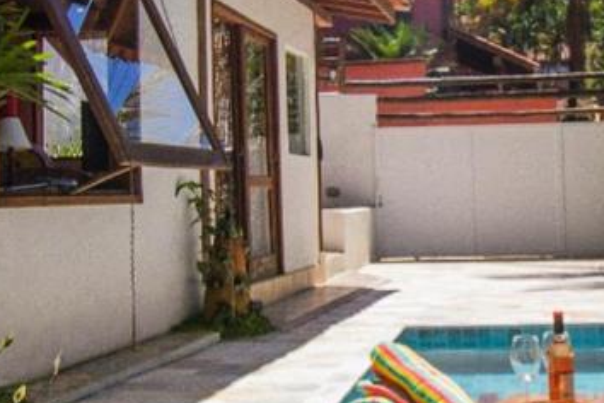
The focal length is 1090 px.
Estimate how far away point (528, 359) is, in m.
4.797
